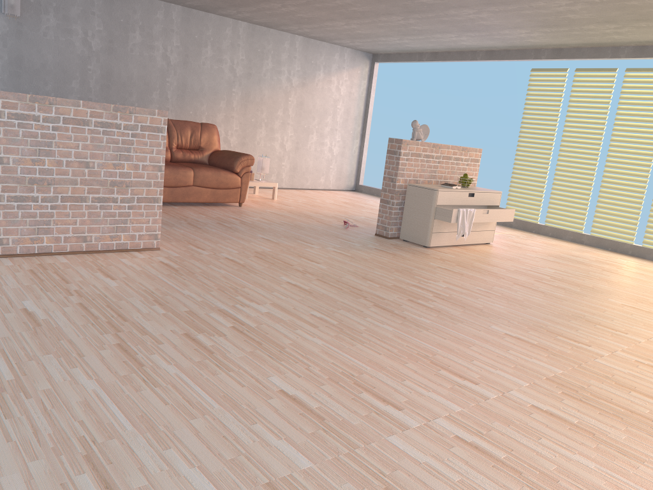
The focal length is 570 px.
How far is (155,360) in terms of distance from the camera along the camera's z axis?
2455 millimetres

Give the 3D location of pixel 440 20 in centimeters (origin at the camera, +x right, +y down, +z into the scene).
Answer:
(135, -265, 668)

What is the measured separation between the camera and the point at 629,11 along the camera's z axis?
5285 mm

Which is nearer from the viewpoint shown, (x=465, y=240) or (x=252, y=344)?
(x=252, y=344)

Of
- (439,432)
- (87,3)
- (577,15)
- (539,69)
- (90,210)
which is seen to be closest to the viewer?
(439,432)

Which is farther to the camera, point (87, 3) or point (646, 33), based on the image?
point (87, 3)

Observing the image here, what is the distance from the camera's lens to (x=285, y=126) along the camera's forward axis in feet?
30.4

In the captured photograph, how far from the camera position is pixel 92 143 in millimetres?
3886

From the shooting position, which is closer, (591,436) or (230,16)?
(591,436)

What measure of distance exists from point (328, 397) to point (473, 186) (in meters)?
4.86

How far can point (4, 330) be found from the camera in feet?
8.45

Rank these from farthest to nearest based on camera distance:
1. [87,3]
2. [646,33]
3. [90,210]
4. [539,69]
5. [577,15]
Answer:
[539,69] → [87,3] → [646,33] → [577,15] → [90,210]

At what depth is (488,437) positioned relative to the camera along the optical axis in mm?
2142

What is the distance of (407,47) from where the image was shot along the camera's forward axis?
8.92m

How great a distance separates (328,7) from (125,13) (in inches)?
105

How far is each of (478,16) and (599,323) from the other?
3878 millimetres

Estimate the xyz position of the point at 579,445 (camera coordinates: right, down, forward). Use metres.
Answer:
(0.97, 0.77, 2.17)

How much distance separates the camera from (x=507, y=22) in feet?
20.8

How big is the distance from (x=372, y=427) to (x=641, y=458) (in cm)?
102

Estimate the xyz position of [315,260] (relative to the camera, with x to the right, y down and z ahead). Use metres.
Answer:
(-0.09, 0.13, 4.66)

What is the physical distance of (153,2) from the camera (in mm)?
7481

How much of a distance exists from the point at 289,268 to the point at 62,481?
2.79 meters

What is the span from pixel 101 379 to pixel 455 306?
2.38 metres
